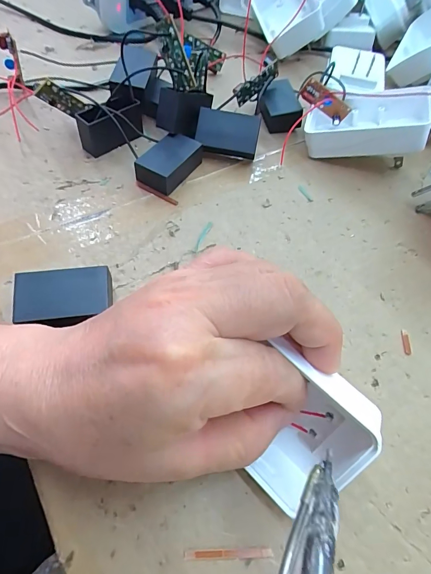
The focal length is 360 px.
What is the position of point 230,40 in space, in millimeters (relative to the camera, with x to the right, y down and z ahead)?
(17, -288, 418)

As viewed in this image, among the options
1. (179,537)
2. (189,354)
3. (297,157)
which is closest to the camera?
(189,354)

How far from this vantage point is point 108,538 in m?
0.149

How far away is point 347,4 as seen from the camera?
1.229ft

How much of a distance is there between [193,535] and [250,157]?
0.821ft

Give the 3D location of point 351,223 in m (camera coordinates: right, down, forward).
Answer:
(0.099, -0.047, 0.262)

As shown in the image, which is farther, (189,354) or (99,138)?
(99,138)

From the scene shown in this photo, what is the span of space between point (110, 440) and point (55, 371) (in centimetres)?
3.3

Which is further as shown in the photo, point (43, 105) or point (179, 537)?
point (43, 105)

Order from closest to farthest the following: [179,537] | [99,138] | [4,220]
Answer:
[179,537]
[4,220]
[99,138]

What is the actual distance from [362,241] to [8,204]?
0.247 meters

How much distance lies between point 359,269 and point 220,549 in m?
0.179

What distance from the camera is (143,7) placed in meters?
0.369

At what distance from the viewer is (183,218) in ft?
0.827

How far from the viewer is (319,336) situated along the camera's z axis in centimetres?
13.2

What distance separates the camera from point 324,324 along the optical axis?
0.130 metres

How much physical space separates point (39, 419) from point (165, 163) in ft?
0.612

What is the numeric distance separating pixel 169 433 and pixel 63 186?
0.694 feet

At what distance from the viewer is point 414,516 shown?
0.162m

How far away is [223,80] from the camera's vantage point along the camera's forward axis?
36.9cm

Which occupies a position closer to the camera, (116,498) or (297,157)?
(116,498)

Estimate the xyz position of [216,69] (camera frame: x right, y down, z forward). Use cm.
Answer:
(0.1, -21.6, 35.5)

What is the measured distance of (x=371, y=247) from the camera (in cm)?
25.1
